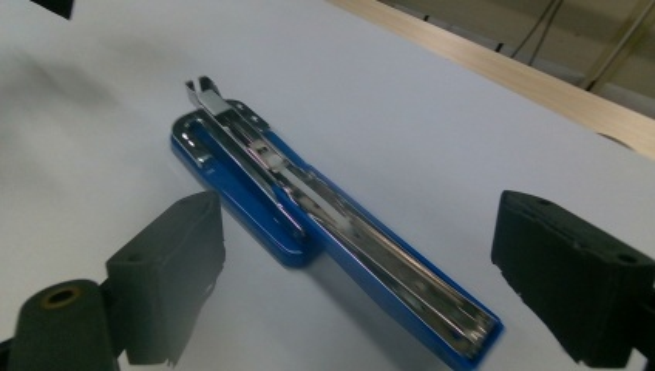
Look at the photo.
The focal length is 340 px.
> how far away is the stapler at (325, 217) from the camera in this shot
Approx. 15.6 centimeters
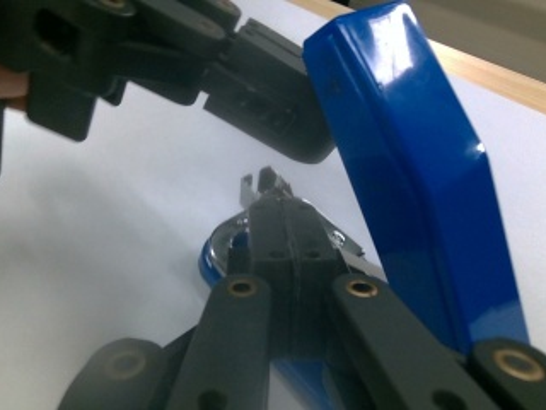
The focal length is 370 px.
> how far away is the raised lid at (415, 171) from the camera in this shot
Approx. 8.3 centimeters
